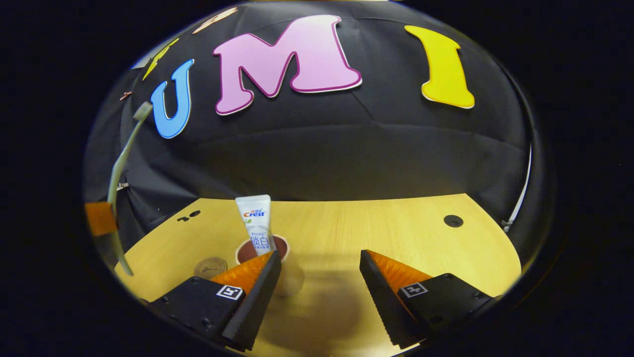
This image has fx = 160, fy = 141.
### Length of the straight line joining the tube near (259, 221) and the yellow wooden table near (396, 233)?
25.1 centimetres

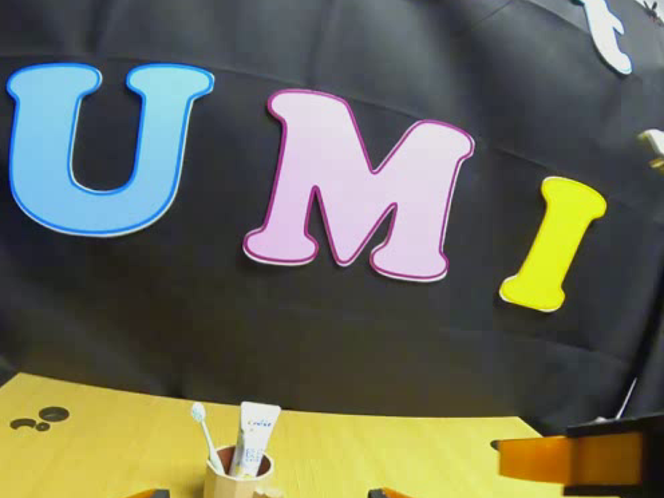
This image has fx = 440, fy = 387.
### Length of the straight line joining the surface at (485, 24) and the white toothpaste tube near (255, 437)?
88.3 centimetres

